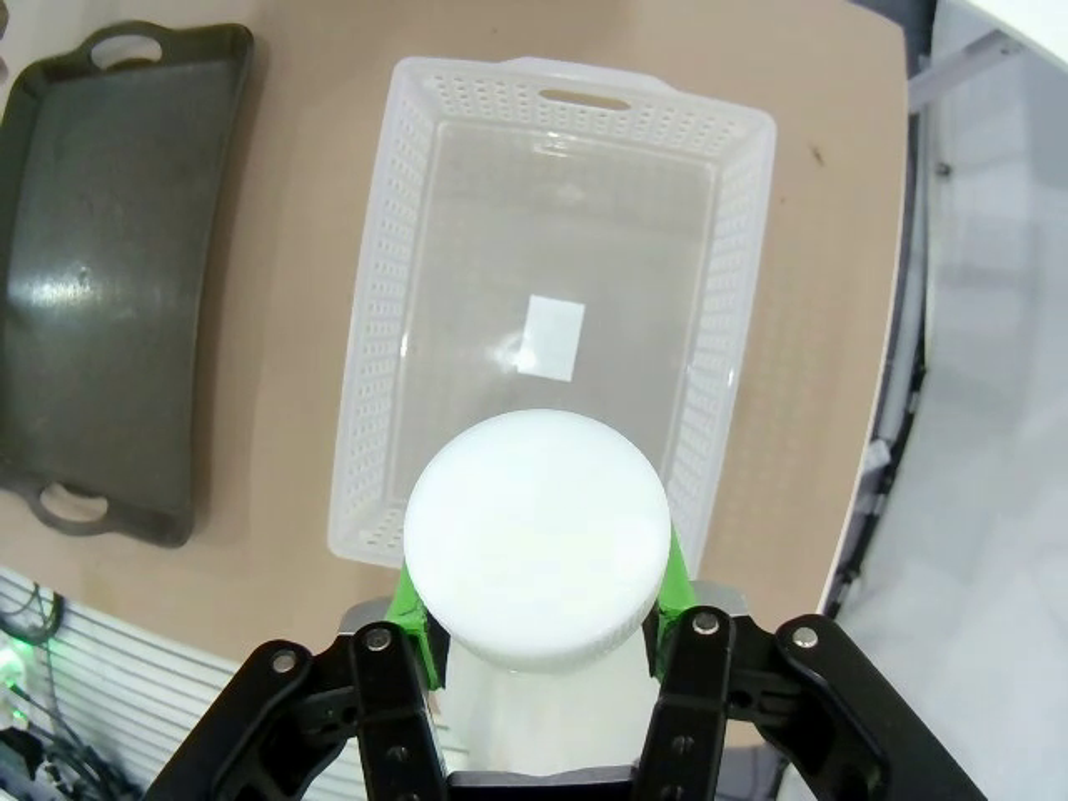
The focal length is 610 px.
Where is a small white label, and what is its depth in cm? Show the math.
Pixel: (551, 334)
Edge pixels: (541, 376), (554, 298)
Size in pixels = √((554 − 541)² + (376 − 298)²) = 79 px
Real size ≈ 5.0 cm
Depth = focal length × real size / size in pixels = 610 × 5.0 / 79 = 38.6 cm
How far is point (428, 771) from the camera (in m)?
0.076
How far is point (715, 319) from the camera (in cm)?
35.1
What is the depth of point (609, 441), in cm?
12.0
